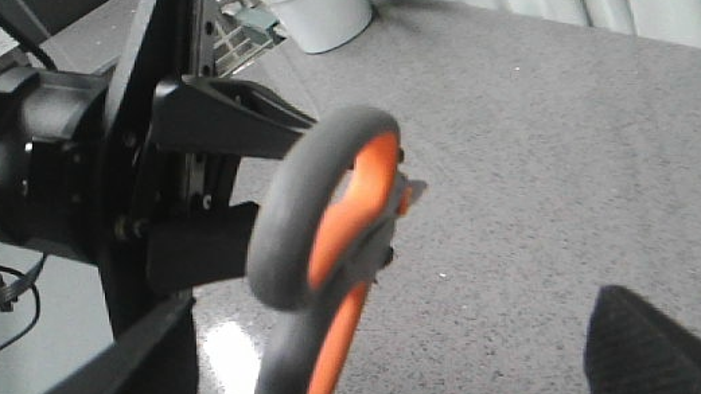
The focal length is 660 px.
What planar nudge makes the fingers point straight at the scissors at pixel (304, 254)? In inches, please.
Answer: left: 0.6 inches, then up: 0.7 inches
